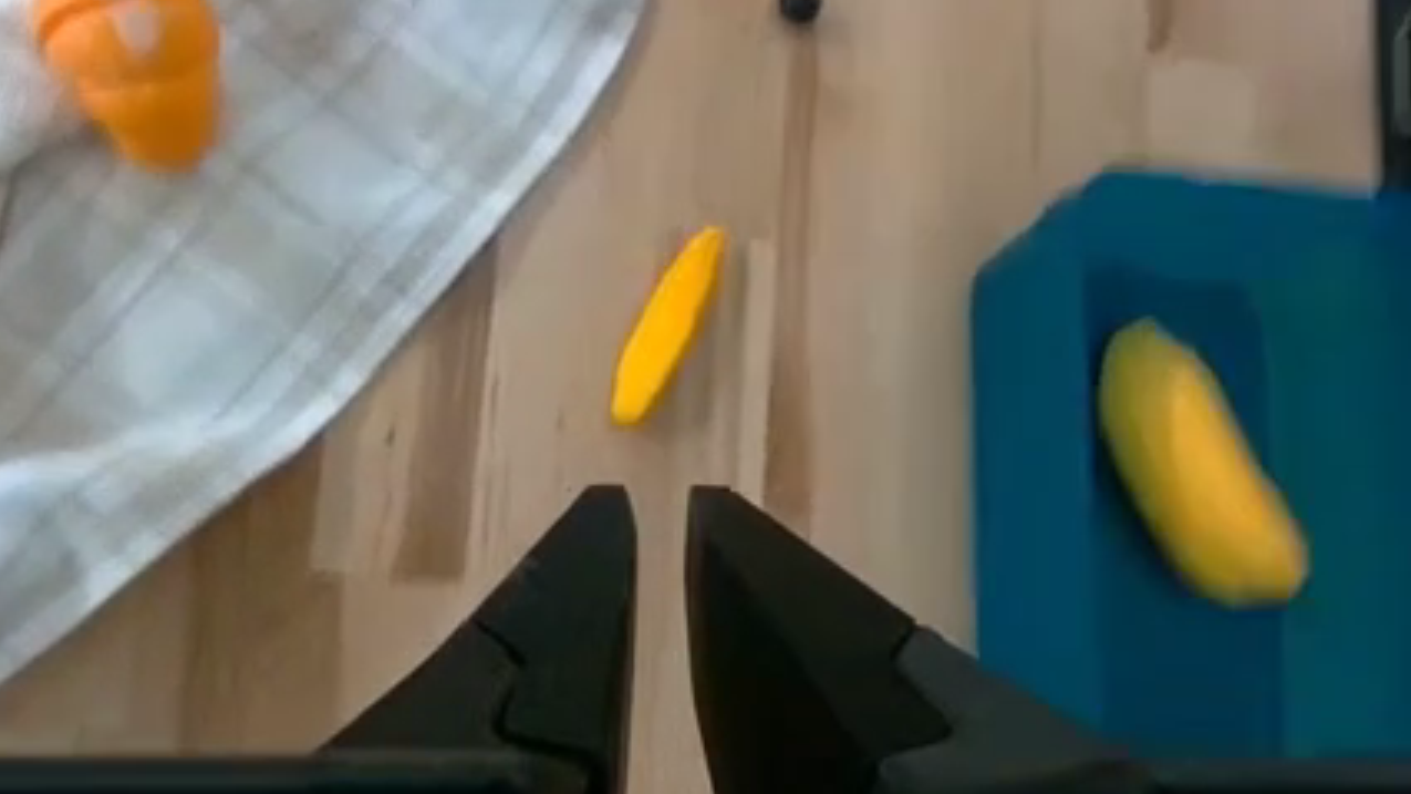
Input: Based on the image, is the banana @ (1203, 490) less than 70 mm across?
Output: Yes
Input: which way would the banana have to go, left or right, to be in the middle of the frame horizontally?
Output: left
